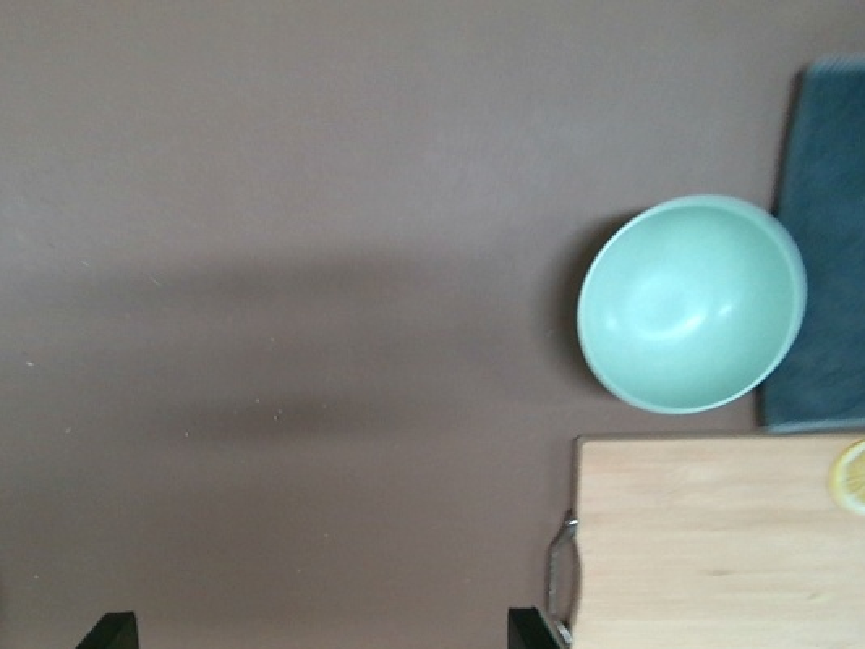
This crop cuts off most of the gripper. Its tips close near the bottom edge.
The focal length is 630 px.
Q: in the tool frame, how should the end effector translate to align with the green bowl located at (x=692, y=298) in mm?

Right: 233 mm, then up: 92 mm

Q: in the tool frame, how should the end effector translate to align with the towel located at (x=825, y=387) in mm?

Right: 335 mm, then up: 30 mm

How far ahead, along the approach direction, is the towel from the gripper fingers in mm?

About 274 mm

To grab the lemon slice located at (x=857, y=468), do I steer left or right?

Right

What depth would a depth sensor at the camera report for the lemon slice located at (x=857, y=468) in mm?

About 437 mm

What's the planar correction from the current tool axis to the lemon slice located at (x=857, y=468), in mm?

Right: 359 mm, then down: 27 mm

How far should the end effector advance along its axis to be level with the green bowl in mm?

About 267 mm

